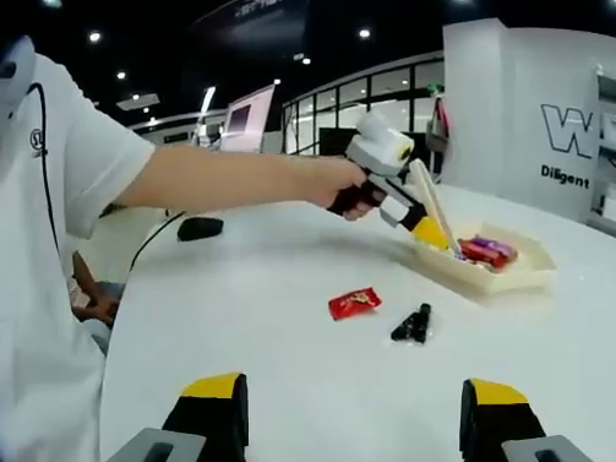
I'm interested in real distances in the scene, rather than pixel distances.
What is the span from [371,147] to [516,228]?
16.72 inches

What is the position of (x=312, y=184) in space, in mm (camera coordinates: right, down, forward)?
(5, -61, 335)

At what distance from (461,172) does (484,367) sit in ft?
8.653

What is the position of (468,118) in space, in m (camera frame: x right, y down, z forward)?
(1.526, -1.194, 2.052)

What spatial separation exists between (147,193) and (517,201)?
104.83 inches

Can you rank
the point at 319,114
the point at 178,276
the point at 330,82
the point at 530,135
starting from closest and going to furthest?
the point at 178,276 < the point at 530,135 < the point at 330,82 < the point at 319,114

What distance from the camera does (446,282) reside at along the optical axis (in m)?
0.263

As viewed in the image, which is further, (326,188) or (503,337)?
(326,188)

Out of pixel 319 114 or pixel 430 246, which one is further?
pixel 319 114

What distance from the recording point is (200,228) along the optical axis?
1.561ft

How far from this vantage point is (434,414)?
0.369 feet

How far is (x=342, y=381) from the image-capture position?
0.151m

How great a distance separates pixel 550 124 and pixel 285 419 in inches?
109.82

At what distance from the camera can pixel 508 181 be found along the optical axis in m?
1.871

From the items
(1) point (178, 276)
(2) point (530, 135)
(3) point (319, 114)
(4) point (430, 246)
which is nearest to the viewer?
(4) point (430, 246)

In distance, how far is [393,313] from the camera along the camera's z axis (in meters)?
0.220

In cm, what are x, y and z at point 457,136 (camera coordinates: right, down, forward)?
(146.4, -101.9, 220.3)

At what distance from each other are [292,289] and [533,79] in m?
2.831

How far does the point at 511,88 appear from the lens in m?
1.620

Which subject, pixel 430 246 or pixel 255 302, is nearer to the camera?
pixel 255 302

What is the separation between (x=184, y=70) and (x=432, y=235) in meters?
5.021

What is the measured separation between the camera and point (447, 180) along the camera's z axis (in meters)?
2.410

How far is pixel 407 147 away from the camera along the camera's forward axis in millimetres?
306
